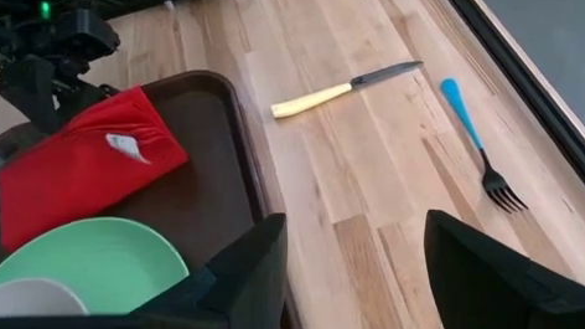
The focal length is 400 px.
The estimated depth of pixel (446, 189) from the camera is 17.4 in.
The range from the camera to pixel (94, 102) is 19.2 in.
Measured in 3D, the distance from pixel (94, 102) to pixel (521, 209) is 19.5 in.
Pixel (521, 209) is at a depth of 16.3 in.
The distance separating pixel (549, 201) and pixel (446, 189) is roughly 4.2 in.
